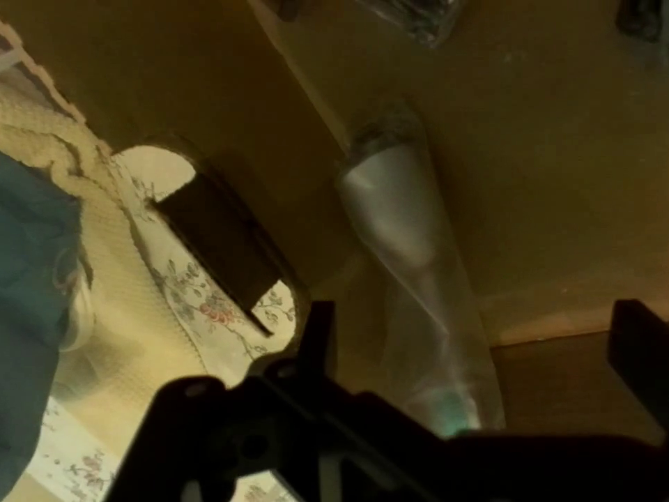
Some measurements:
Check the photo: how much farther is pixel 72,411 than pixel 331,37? approximately 32 cm
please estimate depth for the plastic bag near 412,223 approximately 21 cm
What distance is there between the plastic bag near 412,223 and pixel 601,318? approximately 10 cm
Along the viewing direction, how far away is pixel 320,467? approximately 10 cm
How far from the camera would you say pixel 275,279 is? approximately 20 cm
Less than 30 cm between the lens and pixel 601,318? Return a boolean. true
